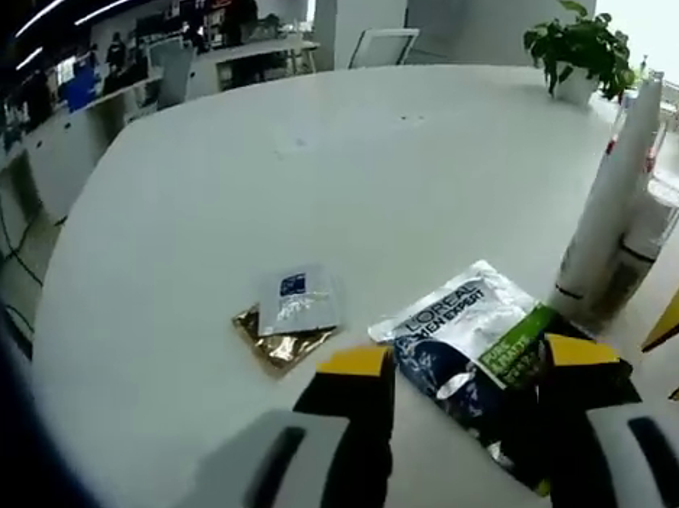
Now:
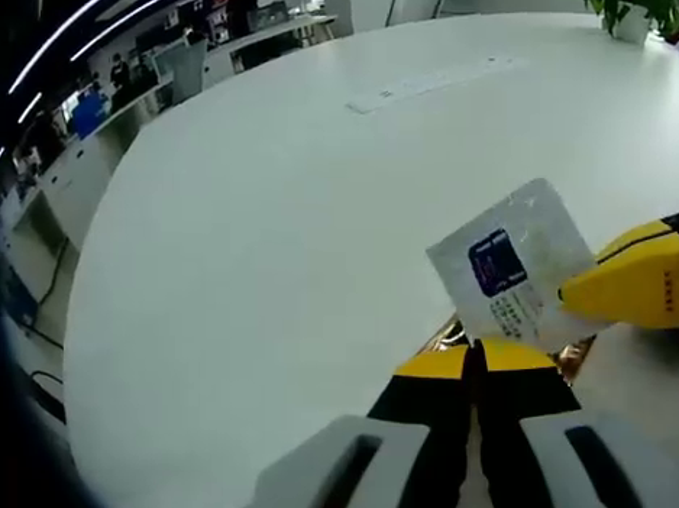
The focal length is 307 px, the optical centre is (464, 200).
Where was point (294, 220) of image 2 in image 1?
[208, 228]
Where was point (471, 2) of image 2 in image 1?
[450, 46]
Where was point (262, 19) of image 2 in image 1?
[257, 30]
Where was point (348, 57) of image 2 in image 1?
[297, 98]
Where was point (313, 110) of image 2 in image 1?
[248, 147]
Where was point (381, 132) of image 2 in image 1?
[282, 174]
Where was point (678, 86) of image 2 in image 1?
[585, 148]
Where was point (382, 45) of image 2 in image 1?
[328, 90]
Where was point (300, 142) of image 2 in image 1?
[230, 173]
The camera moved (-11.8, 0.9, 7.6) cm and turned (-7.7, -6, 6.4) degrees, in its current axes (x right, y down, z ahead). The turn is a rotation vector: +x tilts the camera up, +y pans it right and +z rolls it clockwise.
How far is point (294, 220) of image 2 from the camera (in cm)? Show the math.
Match in image 1: (208, 228)
Lens distortion: too large to triangulate
Estimated depth: about 18.4 cm
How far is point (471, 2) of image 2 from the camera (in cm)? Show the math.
Match in image 1: (450, 46)
Lens distortion: too large to triangulate
Estimated depth: about 267.9 cm
